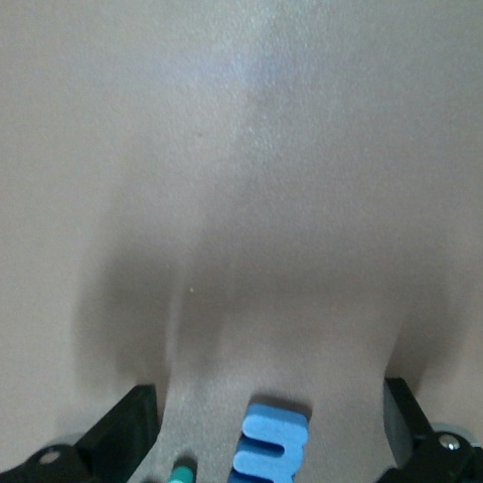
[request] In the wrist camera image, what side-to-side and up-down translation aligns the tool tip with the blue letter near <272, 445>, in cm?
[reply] right by 0.2 centimetres, then down by 1.3 centimetres
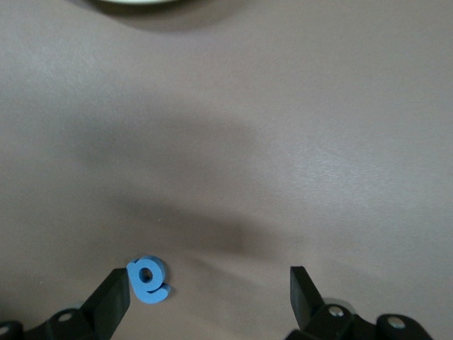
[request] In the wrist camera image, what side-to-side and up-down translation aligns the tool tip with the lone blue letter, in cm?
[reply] left by 4.7 centimetres, then down by 2.2 centimetres
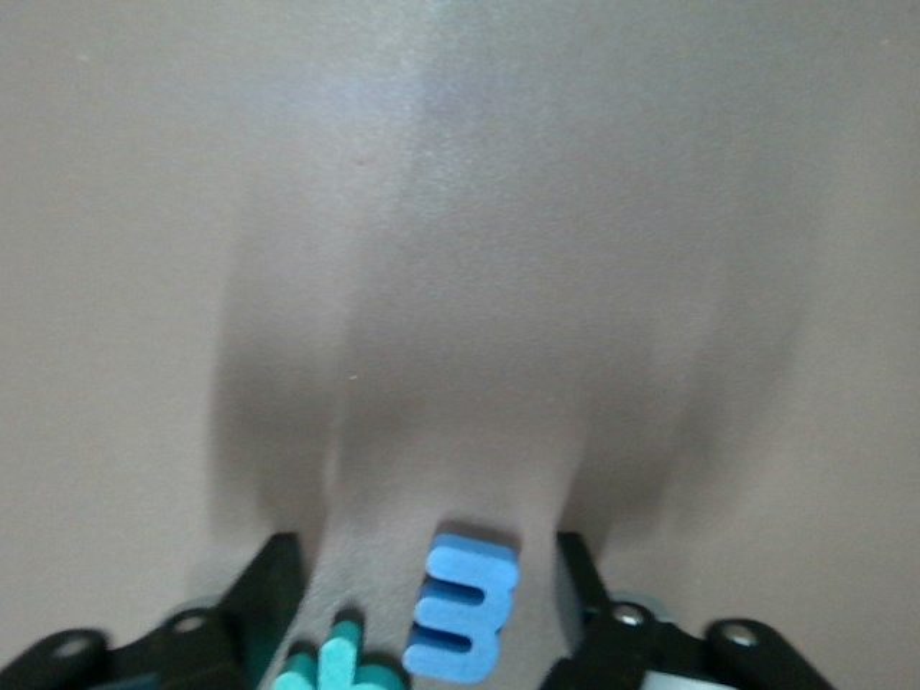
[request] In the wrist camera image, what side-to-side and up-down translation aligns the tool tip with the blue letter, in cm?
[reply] right by 1.1 centimetres, then down by 0.6 centimetres
